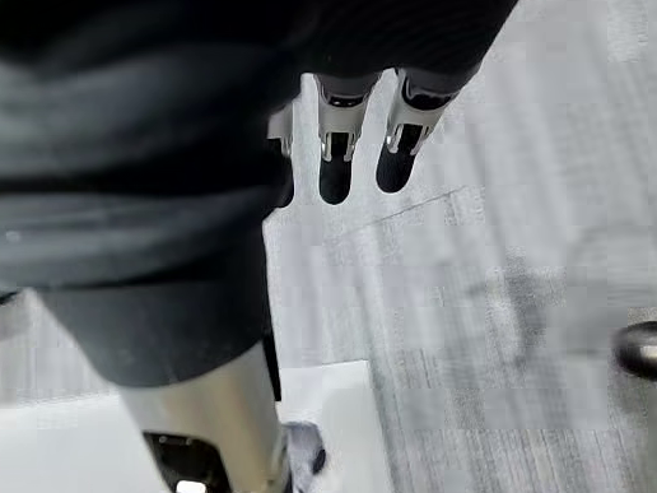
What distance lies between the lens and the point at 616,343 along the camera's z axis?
1.543 ft

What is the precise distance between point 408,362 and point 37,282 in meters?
0.605

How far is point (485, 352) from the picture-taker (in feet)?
1.814

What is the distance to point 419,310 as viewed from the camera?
613 millimetres

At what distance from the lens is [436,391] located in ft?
1.906

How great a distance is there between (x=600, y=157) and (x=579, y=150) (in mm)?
25

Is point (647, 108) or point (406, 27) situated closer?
point (406, 27)

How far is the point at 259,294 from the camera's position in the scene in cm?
8.0

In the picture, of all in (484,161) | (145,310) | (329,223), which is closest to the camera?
(145,310)

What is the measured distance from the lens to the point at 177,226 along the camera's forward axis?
6.1cm

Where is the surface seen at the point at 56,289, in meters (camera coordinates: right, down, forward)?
(-0.045, 0.007, 0.062)

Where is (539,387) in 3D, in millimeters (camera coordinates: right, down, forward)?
(277, 188, 513)

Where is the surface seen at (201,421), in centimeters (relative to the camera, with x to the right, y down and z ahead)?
(-2.6, 3.6, 7.6)

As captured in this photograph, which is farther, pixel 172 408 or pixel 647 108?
pixel 647 108

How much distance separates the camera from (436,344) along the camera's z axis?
1.940ft

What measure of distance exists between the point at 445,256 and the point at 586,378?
236 millimetres

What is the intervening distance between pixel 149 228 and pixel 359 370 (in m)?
0.590

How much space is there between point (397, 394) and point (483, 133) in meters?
0.425

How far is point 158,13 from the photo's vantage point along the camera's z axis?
0.150 feet

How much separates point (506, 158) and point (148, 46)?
1.974ft

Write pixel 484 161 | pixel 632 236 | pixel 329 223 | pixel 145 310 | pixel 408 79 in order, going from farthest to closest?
1. pixel 329 223
2. pixel 484 161
3. pixel 632 236
4. pixel 408 79
5. pixel 145 310

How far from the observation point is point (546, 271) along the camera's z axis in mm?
525

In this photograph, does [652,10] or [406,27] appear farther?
[652,10]
